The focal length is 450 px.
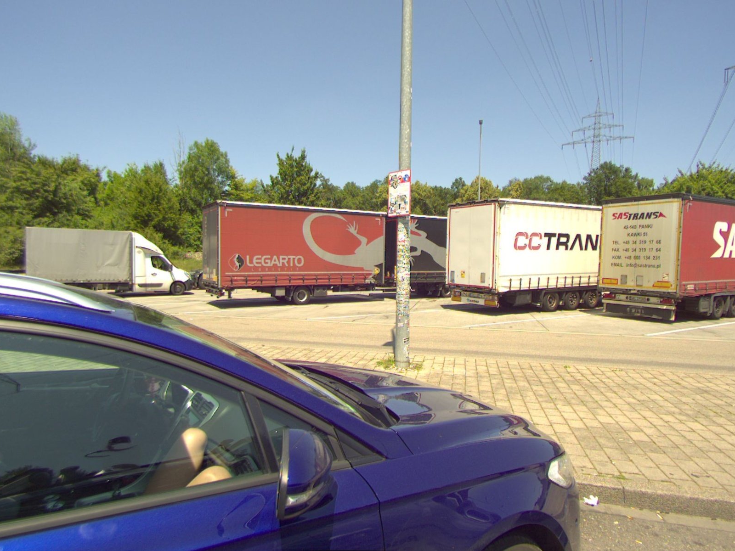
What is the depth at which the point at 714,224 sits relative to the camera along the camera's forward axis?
16.1m

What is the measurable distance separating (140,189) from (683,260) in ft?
119

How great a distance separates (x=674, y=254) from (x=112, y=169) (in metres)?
46.1

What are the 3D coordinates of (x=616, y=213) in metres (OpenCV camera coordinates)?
(8.65, -2.07, 16.30)

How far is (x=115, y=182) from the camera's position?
4194 centimetres

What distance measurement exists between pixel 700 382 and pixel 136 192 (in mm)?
38212

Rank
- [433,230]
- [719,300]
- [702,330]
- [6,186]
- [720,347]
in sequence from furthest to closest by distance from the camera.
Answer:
[6,186], [433,230], [719,300], [702,330], [720,347]

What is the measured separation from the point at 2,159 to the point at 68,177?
7403 millimetres

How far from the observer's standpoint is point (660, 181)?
4066 centimetres

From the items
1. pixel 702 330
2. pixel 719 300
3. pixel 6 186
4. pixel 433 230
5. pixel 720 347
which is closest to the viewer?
pixel 720 347

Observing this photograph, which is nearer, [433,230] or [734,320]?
[734,320]

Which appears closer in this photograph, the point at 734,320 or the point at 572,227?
the point at 734,320

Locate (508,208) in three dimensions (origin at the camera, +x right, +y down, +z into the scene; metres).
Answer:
(4.98, -2.30, 16.37)

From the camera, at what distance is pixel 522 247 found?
16872 millimetres

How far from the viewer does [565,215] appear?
18.1 meters

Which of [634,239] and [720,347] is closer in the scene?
[720,347]

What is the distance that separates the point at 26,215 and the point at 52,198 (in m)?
2.19

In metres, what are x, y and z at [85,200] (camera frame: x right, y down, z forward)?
(-27.00, -6.85, 41.91)

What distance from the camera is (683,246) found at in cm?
1505

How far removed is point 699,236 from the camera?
15639 millimetres

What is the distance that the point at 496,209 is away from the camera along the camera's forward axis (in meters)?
16.1

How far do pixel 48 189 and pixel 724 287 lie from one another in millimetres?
42882

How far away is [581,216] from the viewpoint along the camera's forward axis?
18.7m
